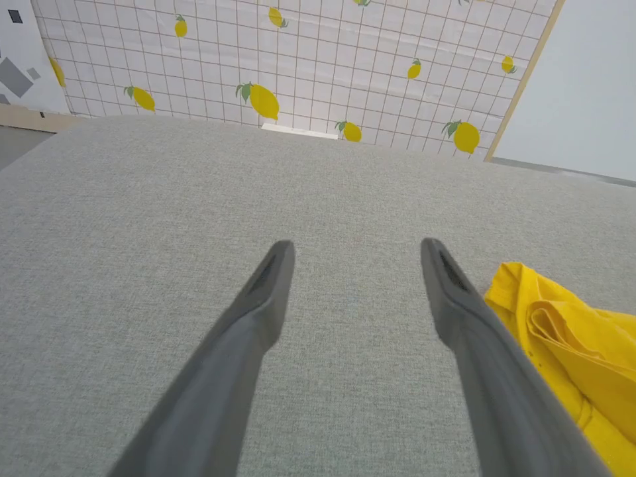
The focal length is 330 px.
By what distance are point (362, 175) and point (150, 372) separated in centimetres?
26.6

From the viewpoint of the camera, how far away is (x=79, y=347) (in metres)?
0.198

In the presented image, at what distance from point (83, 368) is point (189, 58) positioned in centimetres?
85.8

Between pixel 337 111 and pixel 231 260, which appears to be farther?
pixel 337 111

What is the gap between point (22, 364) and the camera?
189mm

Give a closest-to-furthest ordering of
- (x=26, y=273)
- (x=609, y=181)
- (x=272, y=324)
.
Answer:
(x=272, y=324), (x=26, y=273), (x=609, y=181)

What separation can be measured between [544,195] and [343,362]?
346 mm

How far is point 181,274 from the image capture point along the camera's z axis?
9.38 inches

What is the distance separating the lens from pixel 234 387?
0.066m

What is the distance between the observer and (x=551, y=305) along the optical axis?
0.633 ft

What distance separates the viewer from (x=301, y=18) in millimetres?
745

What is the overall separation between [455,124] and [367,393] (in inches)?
34.84

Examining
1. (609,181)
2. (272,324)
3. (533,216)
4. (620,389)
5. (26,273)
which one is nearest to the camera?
(272,324)

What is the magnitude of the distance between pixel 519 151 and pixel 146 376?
128.1cm

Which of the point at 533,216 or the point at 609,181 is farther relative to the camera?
the point at 609,181

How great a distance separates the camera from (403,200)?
12.83 inches

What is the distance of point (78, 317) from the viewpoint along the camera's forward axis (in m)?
0.211

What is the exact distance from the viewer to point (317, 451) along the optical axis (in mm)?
170

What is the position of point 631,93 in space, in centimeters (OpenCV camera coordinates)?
(102.1, -47.2, 91.3)

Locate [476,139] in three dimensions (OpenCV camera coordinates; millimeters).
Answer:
(466, -294, 902)

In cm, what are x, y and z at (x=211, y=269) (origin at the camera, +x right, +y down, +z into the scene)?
(-7.7, 2.3, 24.2)

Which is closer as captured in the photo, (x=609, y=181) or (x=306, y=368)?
(x=306, y=368)

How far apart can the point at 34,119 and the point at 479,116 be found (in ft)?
4.295
